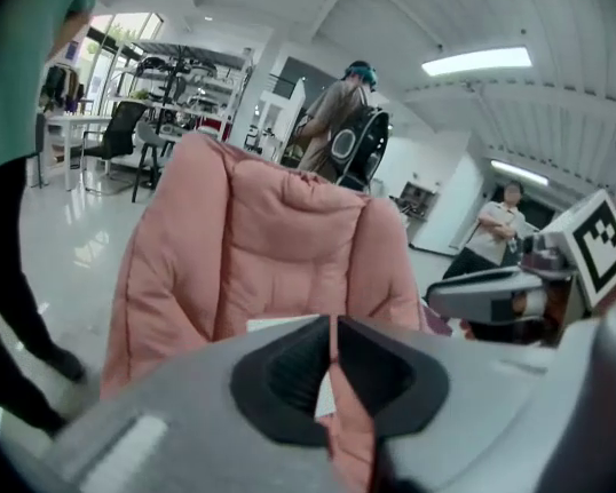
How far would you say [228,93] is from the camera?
158.3cm

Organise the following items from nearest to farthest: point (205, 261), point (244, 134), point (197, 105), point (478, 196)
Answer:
point (205, 261)
point (197, 105)
point (244, 134)
point (478, 196)

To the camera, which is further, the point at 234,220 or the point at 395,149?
the point at 395,149

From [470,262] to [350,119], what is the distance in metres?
1.562

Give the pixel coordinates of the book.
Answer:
(279, 323)

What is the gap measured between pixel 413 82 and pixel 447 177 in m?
1.807

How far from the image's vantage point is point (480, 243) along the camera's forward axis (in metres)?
1.110

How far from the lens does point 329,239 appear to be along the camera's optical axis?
0.450 m

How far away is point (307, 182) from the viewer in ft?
1.372

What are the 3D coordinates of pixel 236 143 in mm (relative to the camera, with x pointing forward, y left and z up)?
(2177, 1063, 1463)

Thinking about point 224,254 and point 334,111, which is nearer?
point 224,254

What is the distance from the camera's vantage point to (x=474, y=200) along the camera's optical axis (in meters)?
2.868

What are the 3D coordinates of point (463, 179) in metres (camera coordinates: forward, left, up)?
(2.487, -3.058, 1.307)

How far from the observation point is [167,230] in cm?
23.5

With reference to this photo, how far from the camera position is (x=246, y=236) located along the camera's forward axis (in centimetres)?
37.1

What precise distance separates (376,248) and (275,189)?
31.3cm

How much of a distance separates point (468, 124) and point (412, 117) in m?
1.111

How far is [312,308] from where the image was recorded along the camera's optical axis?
458 millimetres
